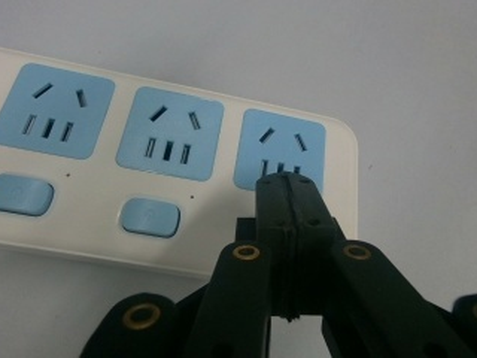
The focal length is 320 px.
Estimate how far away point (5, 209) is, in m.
0.102
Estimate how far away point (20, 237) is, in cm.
10.0
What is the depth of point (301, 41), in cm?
18.7
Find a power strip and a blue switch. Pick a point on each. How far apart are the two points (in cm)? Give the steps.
Power strip: at (102, 164), depth ≈ 11.2 cm
Blue switch: at (20, 194), depth ≈ 10.4 cm
Gap across the image ≈ 2.5 cm
Depth gap = 11.2 − 10.4 = 0.8 cm
Total distance = √(gap across the image² + depth gap²) = √(2.5² + 0.8²) = 2.6 cm
